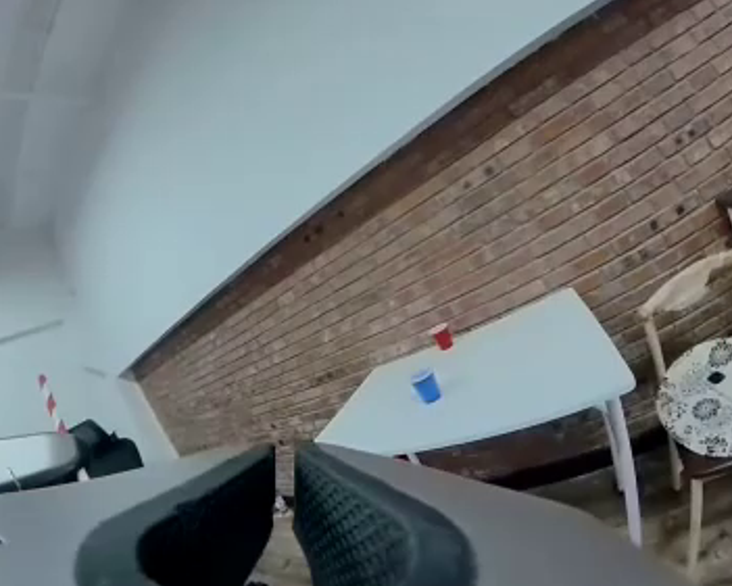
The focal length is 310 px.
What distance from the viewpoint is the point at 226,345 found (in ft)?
5.911

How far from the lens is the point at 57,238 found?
7.442 ft

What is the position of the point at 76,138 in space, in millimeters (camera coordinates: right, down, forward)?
(-2363, -1342, 1746)

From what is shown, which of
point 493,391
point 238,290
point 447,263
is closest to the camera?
point 493,391

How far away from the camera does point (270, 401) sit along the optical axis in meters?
1.776

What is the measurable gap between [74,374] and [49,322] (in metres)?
0.600

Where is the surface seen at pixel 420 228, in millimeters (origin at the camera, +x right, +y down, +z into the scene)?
(212, -246, 1224)

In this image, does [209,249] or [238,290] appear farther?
[238,290]

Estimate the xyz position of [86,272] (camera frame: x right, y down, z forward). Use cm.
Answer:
(-250.5, -18.1, 212.4)

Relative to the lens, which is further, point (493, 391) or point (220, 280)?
point (220, 280)

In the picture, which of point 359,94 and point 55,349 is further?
point 55,349

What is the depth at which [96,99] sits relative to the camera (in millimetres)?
1524

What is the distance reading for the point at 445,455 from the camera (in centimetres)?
143.9

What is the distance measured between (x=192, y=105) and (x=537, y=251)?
1.655 meters

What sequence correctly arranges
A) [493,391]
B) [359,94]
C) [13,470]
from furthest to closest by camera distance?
[359,94] > [493,391] > [13,470]

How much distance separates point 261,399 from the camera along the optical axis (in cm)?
179.7

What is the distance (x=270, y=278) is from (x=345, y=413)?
0.802m

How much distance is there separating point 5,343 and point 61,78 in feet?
7.873

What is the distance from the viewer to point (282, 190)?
1.222 metres

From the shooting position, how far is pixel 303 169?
1.167 meters

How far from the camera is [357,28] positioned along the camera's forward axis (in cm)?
94.2

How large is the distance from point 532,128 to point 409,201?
509mm

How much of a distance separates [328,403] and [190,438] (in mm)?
1648
